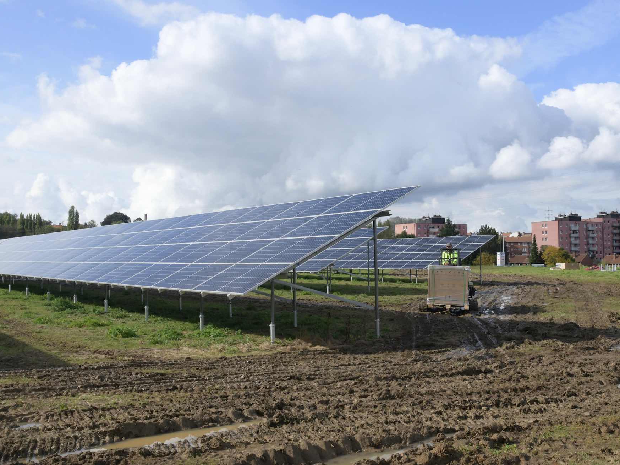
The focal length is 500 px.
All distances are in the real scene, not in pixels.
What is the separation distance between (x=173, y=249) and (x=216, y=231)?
250cm

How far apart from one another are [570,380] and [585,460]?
551cm

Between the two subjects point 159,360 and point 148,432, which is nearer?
point 148,432

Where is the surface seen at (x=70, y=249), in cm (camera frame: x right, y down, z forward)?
(-1974, 140, 4137)

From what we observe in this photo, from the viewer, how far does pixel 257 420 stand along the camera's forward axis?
931 centimetres

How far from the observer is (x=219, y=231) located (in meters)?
27.1

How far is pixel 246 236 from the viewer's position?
2329cm

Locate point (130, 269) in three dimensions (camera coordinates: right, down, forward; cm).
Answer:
(-916, 190, 2558)

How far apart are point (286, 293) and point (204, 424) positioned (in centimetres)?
3000

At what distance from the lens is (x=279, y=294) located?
37328 mm

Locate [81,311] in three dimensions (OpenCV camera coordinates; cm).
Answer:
(-1220, 421, 2681)

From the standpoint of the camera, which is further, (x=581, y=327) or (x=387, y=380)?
(x=581, y=327)

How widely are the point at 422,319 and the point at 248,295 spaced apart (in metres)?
15.8

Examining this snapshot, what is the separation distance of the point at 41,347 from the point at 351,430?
1286cm

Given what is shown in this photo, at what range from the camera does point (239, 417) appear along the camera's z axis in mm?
9366

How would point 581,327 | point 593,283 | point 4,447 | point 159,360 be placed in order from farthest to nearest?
point 593,283 > point 581,327 > point 159,360 > point 4,447

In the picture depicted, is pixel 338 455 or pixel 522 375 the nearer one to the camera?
pixel 338 455

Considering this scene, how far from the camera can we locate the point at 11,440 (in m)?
7.77

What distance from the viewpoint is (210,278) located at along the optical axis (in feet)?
61.2

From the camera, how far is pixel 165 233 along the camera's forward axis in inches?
1318

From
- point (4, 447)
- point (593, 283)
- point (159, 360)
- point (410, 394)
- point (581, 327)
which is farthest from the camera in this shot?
point (593, 283)

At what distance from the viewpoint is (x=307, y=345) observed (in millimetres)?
17265

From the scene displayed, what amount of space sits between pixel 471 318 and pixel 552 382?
12965 mm
